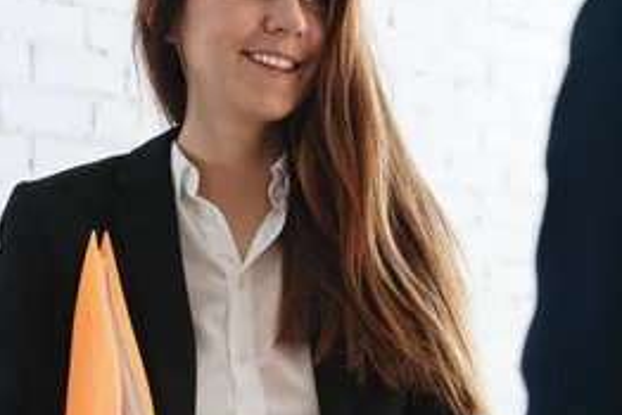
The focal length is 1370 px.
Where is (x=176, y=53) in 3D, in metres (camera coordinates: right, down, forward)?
(-0.17, -0.20, 1.74)

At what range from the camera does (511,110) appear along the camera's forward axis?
349 centimetres

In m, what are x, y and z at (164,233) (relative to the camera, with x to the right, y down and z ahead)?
(-0.16, 0.03, 1.50)

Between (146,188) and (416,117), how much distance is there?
1.80m

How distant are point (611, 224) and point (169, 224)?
0.98 meters

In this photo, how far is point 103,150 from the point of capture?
2648 millimetres

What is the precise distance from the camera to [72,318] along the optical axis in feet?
4.74

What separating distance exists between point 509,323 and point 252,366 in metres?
2.10

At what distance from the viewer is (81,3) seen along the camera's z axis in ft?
8.61

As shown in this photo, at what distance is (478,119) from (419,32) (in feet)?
0.95

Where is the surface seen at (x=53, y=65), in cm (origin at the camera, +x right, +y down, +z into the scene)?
(-49, -27, 258)

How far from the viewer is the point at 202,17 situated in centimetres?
163

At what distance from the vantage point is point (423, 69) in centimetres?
329

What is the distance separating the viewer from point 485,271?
343cm

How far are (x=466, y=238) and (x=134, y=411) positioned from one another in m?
2.35

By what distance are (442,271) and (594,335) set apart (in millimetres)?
1018

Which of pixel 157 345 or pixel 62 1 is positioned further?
pixel 62 1

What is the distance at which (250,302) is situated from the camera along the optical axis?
4.93 feet

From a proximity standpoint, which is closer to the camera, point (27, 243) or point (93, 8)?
point (27, 243)

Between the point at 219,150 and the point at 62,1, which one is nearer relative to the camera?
the point at 219,150

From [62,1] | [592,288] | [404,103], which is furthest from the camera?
[404,103]

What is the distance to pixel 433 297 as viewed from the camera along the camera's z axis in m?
1.56

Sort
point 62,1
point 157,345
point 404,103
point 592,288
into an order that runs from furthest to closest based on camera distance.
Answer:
point 404,103 > point 62,1 > point 157,345 > point 592,288
